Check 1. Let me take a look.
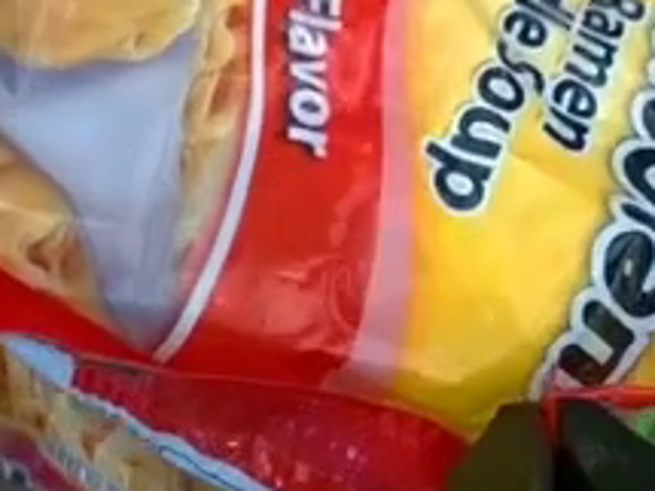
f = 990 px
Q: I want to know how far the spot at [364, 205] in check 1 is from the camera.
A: 11.1 centimeters
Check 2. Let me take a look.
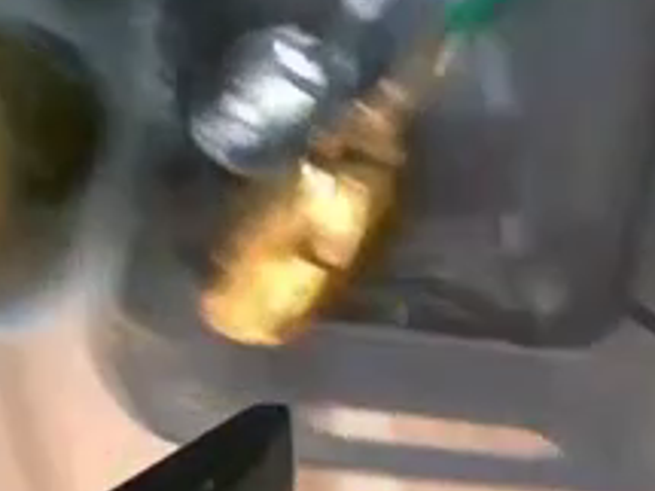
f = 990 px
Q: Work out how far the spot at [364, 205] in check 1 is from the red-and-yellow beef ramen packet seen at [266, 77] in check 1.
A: 1.8 centimeters
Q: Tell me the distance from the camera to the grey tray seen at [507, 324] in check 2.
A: 27.1 centimeters
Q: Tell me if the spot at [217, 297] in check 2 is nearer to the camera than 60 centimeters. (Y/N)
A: Y
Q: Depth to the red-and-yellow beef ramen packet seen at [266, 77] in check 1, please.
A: 11.3 centimeters
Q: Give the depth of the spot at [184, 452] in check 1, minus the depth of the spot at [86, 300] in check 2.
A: -15.5 centimeters
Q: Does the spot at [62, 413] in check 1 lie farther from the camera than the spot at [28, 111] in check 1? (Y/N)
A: Y
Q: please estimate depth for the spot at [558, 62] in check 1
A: 12.5 centimeters
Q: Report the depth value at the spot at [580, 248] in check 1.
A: 11.5 centimeters
